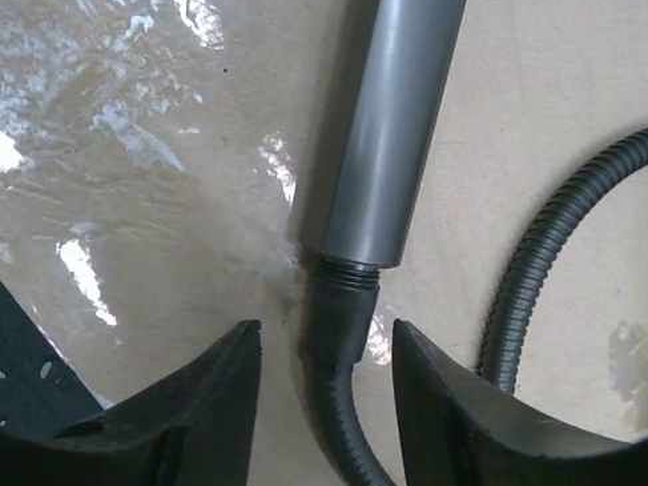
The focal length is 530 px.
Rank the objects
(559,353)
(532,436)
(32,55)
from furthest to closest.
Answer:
(559,353)
(32,55)
(532,436)

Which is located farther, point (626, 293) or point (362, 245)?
point (626, 293)

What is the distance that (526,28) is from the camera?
0.189 m

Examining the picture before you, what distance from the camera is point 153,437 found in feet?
0.219

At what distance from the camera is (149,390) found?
9.2cm

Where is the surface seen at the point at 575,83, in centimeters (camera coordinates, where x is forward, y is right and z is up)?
(19.8, 9.5, 6.0)

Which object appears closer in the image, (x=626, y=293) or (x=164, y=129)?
(x=164, y=129)

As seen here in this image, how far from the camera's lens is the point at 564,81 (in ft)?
0.647

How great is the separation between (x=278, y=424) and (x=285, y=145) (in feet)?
0.315

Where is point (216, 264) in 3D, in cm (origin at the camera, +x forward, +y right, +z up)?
(16.9, -3.5, -0.7)

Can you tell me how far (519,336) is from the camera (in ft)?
0.634

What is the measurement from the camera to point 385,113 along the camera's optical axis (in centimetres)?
15.4

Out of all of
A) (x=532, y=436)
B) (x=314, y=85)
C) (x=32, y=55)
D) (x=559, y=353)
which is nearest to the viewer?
(x=532, y=436)

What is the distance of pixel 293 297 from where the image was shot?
0.178m

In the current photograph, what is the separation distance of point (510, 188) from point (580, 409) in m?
0.106

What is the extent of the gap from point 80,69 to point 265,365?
0.351ft

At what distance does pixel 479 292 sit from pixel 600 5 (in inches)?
4.57

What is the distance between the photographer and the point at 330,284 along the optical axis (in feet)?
0.535

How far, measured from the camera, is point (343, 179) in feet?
0.505

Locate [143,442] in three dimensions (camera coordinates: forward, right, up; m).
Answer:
(0.063, -0.022, -0.025)

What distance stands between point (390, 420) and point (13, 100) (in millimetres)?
162

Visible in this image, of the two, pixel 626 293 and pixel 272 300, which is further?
pixel 626 293

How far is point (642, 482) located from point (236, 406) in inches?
3.33
